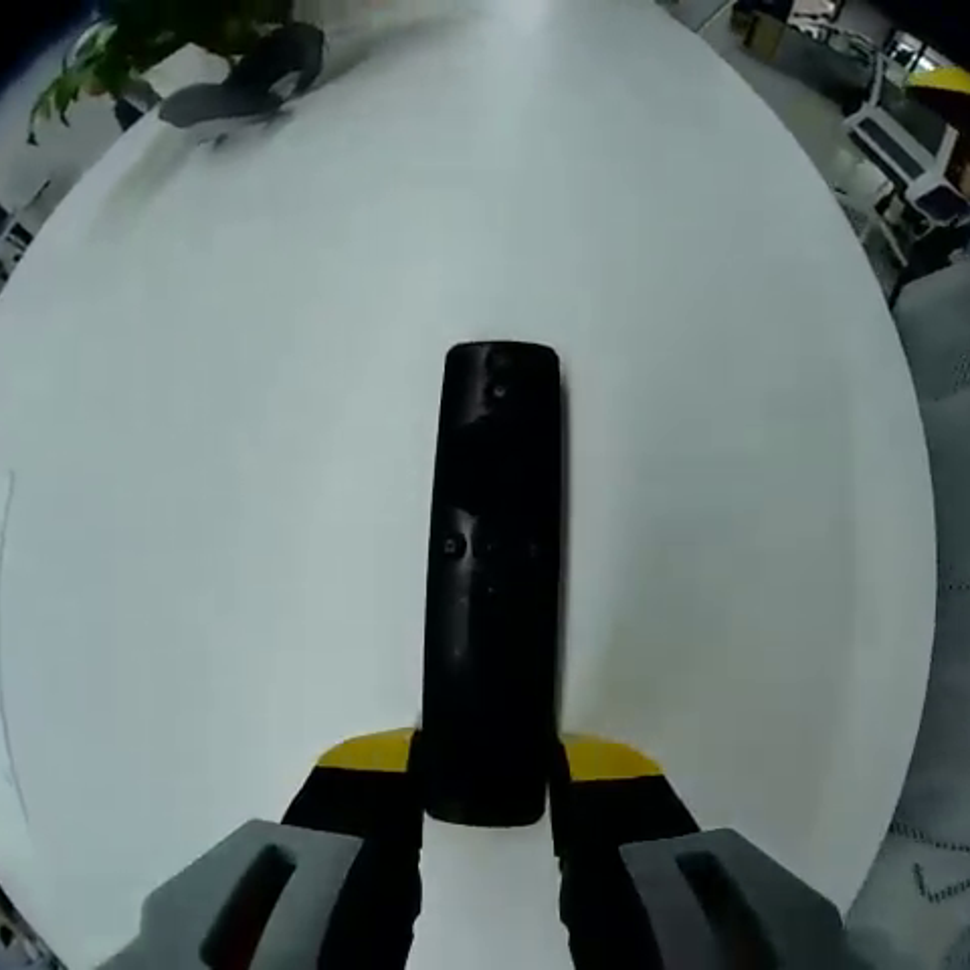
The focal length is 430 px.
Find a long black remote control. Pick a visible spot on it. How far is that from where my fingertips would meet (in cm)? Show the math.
Where the fingertips would meet: pixel (485, 682), depth ≈ 12.4 cm
Long black remote control: pixel (490, 578), depth ≈ 11.3 cm
Ahead = object depth - fingertip depth = 11.3 - 12.4 = -1.1 cm
Right of the fingertips ≈ 0.2 cm
Down from the fingertips ≈ -3.4 cm
Total distance = √(ahead² + right² + down²) = √((-1.1)² + 0.2² + (-3.4)²) = 3.6 cm
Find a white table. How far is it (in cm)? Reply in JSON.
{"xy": [231, 506], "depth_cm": 14.7}
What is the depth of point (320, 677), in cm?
13.5
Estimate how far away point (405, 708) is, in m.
0.13
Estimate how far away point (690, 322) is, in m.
0.15
